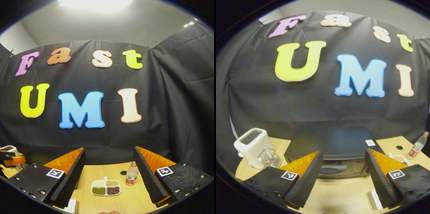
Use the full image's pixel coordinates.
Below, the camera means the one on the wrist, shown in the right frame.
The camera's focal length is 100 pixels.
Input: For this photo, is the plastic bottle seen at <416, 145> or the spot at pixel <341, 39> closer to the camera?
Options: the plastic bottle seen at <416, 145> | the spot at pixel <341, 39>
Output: the plastic bottle seen at <416, 145>
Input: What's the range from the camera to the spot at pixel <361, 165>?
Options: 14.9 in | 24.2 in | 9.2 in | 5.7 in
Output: 9.2 in
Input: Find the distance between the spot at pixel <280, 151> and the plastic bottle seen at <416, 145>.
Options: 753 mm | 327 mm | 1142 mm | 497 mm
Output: 753 mm
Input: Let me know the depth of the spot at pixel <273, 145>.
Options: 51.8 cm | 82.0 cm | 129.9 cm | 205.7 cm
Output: 51.8 cm
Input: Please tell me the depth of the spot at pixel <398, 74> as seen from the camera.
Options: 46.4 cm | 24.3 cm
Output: 46.4 cm
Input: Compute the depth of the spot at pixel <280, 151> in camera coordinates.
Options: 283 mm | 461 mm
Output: 461 mm
